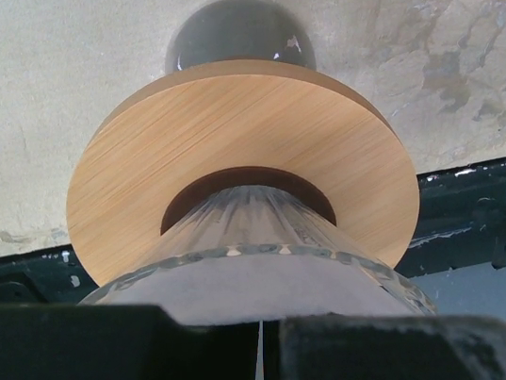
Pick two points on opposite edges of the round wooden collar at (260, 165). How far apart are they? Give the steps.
Actual span ≈ 10.3 cm
Edges: (72, 178), (408, 156)
Apparent span = sqrt((408 - 72)^2 + (178 - 156)^2) = 337 px
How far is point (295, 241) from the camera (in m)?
0.083
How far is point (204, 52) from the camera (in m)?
0.245
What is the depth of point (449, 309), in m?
0.414
